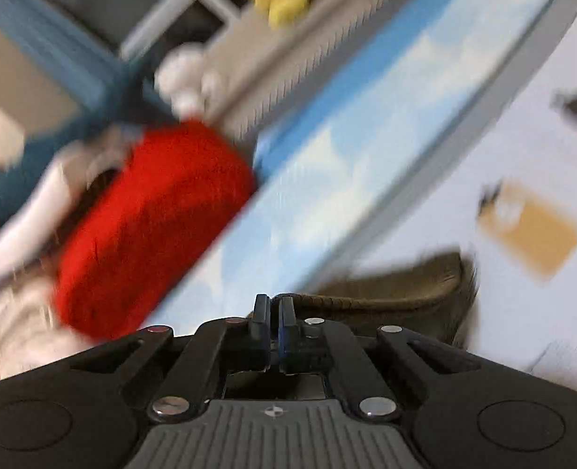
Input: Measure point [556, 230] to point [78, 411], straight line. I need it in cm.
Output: That's roughly 34.0cm.
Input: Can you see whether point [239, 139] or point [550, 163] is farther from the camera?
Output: Point [239, 139] is more distant.
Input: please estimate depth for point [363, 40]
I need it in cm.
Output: It's about 83.0cm away.
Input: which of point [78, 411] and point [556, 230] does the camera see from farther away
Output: Point [556, 230] is the more distant one.
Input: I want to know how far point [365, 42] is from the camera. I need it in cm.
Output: 81.1cm or so.
